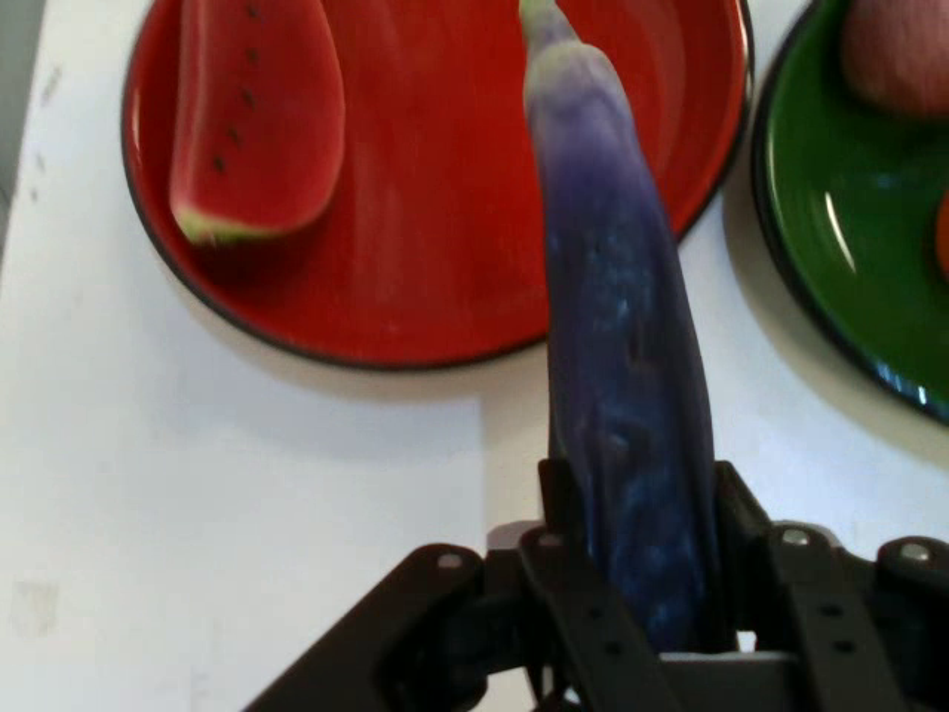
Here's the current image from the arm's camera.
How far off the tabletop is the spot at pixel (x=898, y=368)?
0.02 m
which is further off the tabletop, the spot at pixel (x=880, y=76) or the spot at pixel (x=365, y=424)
the spot at pixel (x=880, y=76)
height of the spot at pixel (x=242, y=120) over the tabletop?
0.06 m
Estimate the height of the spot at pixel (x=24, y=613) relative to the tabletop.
0.00 m
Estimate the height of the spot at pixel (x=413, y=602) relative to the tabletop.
0.21 m
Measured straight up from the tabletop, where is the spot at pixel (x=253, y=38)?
0.06 m
